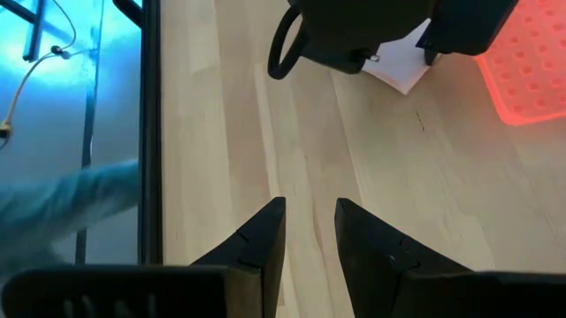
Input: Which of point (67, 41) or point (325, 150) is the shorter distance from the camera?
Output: point (325, 150)
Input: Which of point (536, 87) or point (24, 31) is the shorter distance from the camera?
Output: point (536, 87)
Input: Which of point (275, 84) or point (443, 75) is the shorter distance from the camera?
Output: point (443, 75)
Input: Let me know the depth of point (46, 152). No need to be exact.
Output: roughly 1853 mm
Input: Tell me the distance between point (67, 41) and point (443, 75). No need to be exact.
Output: roughly 2666 mm
